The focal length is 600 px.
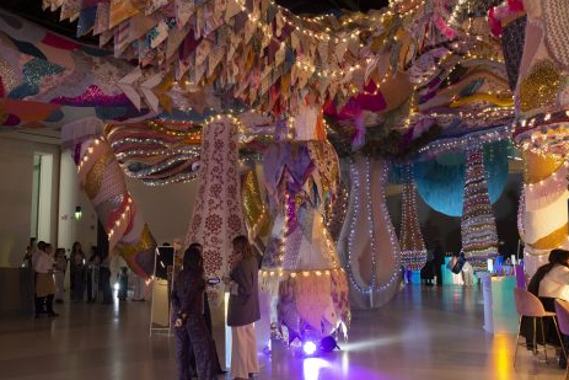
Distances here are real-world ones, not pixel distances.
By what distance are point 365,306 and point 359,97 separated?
3590 mm

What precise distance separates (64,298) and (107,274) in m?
1.90

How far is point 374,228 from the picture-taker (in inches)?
364

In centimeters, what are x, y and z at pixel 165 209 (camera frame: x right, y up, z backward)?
(-303, -50, -1533)

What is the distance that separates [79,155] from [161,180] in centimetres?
361

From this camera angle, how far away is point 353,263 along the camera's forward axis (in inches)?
362

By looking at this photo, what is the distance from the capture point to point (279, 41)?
4.69m

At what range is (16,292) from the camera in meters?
11.1

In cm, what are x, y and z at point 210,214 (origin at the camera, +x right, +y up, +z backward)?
(-76, -25, -624)

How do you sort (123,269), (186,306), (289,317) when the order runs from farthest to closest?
1. (123,269)
2. (289,317)
3. (186,306)

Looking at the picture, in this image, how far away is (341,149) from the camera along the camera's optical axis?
9.43m

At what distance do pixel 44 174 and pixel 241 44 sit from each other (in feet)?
36.6

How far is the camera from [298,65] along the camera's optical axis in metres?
5.25

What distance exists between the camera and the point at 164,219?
50.1ft

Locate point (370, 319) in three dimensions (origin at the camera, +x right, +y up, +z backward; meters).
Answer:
(1.27, -1.91, -8.88)

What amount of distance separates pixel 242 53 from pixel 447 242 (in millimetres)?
15636

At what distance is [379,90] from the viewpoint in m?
7.41

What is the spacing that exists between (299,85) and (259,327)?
250 centimetres

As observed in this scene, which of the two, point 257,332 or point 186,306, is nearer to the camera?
point 186,306

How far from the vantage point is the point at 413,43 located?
18.3 feet

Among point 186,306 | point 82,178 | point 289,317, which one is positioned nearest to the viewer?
point 186,306

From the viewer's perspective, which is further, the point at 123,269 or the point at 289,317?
the point at 123,269

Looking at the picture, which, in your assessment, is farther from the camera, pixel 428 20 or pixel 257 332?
pixel 257 332
